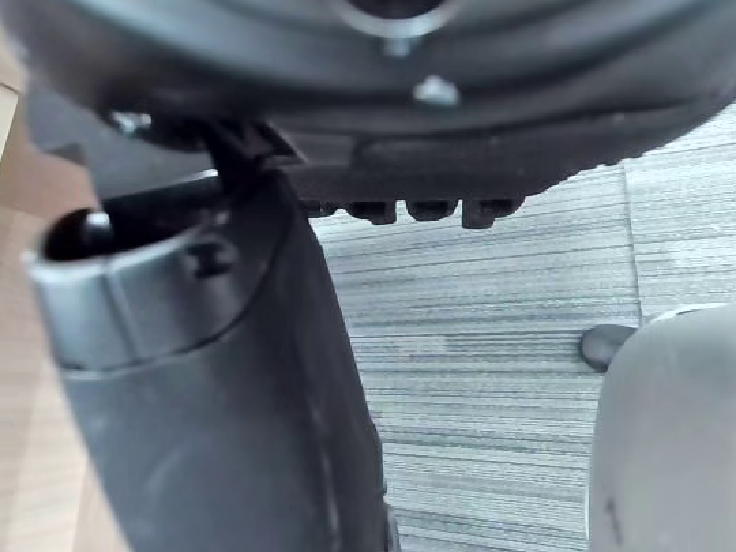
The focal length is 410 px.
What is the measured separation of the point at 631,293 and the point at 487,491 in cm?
34.9

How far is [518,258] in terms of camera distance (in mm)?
647

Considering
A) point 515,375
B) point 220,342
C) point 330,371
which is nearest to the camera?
point 220,342

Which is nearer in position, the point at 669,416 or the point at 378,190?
the point at 669,416

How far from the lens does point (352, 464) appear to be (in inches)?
2.57

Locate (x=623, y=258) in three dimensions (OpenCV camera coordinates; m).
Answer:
(0.364, -0.024, 0.584)

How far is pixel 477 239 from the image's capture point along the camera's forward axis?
0.683 meters

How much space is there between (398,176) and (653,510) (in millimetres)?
68

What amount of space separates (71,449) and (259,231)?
0.933 m

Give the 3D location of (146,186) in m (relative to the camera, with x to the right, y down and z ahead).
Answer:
(-0.029, -0.012, 0.054)

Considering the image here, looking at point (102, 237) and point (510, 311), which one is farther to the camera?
point (510, 311)

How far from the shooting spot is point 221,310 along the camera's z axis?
4.6 centimetres

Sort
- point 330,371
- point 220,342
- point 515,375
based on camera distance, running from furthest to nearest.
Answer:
point 515,375 > point 330,371 > point 220,342

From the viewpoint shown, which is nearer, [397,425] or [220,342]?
[220,342]

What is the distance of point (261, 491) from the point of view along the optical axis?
0.051m

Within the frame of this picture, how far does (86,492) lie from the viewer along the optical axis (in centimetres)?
79.7

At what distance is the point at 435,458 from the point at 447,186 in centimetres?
63.0

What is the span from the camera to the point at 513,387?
0.603m

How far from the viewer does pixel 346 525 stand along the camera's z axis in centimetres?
6.1

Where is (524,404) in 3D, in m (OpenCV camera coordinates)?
(0.229, 0.189, 0.591)

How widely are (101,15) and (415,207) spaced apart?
0.071 m

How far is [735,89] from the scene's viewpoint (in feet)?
0.198

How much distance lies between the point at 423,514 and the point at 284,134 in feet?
2.240
